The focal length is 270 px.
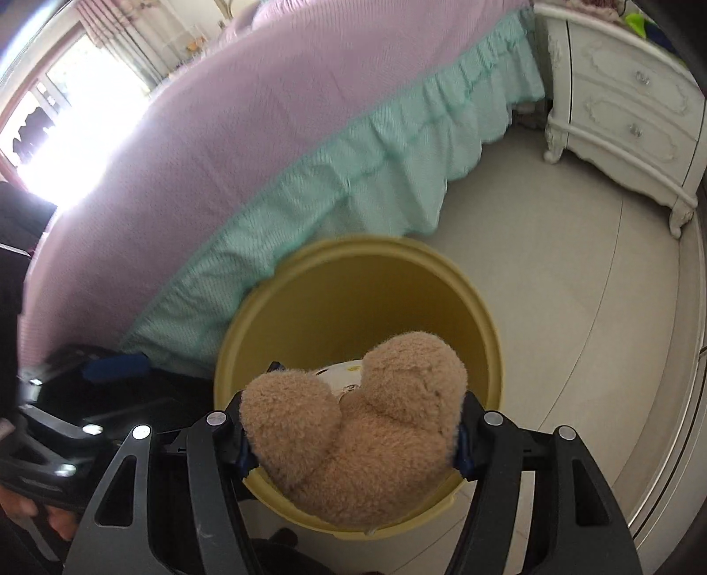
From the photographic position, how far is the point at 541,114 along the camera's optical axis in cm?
49.7

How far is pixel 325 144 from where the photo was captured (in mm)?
257

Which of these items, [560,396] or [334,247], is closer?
[334,247]

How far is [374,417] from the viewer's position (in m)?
0.077

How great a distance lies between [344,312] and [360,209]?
0.470 ft

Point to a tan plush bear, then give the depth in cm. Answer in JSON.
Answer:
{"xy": [354, 434], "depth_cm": 7.4}

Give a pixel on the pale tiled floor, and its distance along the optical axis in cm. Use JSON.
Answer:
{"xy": [553, 274], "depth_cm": 42.9}

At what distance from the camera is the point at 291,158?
24.2 centimetres

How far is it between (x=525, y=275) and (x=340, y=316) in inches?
14.44

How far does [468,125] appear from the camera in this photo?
371 mm

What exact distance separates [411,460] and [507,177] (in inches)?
28.50

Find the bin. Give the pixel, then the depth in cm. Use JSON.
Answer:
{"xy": [354, 274], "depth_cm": 31.2}

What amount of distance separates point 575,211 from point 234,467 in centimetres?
72.8

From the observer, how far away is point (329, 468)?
0.067 m

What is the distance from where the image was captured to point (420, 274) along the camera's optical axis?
0.852 ft

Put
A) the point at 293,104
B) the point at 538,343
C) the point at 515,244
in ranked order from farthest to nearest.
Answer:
the point at 515,244 → the point at 538,343 → the point at 293,104

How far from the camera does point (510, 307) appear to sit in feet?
1.438

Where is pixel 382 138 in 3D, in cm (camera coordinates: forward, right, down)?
(29.3, 3.8, -19.5)

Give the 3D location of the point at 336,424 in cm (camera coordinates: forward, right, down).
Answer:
(7.6, -0.5, 3.8)

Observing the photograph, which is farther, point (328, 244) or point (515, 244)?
point (515, 244)
